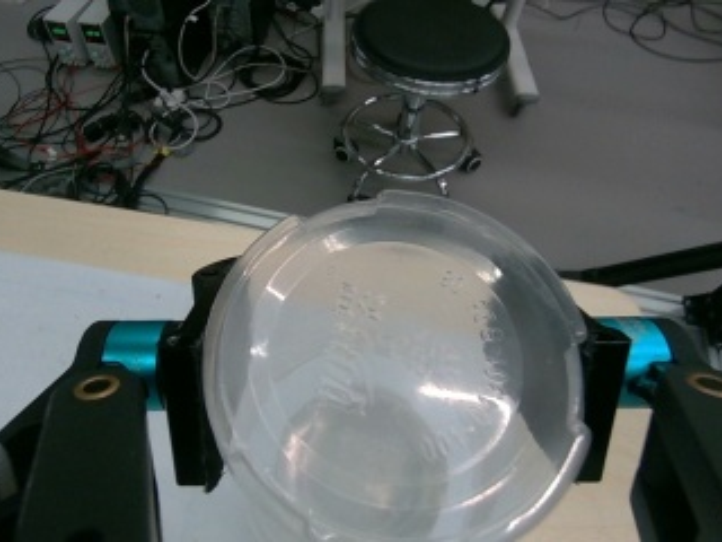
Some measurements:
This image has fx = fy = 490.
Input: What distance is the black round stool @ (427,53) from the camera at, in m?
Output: That's 0.940 m.
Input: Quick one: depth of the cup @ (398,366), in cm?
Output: 9.1 cm from the camera.
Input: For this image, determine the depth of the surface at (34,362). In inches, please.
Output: The camera is 12.6 in from the surface at (34,362).
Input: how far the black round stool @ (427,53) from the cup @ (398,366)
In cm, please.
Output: Close to 95.9 cm.
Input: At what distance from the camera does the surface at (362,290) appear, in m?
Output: 0.096 m, roughly.
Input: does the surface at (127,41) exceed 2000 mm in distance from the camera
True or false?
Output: False
